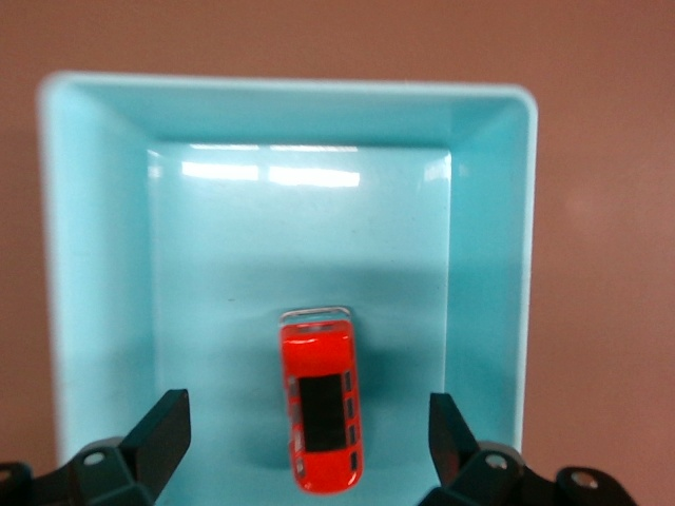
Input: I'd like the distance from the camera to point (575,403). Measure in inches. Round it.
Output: 13
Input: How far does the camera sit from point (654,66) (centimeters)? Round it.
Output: 32
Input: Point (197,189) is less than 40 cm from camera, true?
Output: Yes.
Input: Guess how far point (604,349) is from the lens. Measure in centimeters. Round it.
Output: 33
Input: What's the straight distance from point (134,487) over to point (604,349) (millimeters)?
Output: 358
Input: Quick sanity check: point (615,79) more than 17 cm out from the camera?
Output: Yes.
